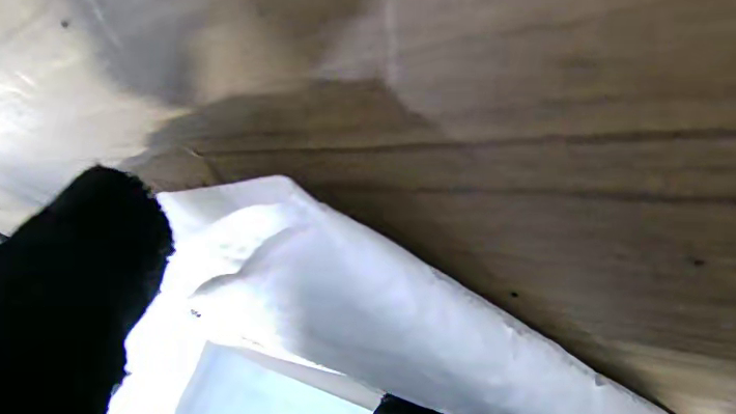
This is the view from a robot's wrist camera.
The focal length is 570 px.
Okay, the spot at pixel (173, 148) versus the spot at pixel (575, 180): which one's closer to the camera? Answer in JSON.
Answer: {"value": "spot at pixel (575, 180)"}
Compared to the spot at pixel (642, 193), how much farther from the lens is the spot at pixel (499, 215)? Measure in millimetres. Answer in JSON.
Answer: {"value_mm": 22}
Between the spot at pixel (588, 154) and the spot at pixel (226, 378), which is at greater depth? Answer in JSON.
Answer: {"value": "spot at pixel (226, 378)"}
How far does the camera sit from the spot at pixel (635, 291)? Measure in millimetres. Answer in JSON.
Answer: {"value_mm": 86}
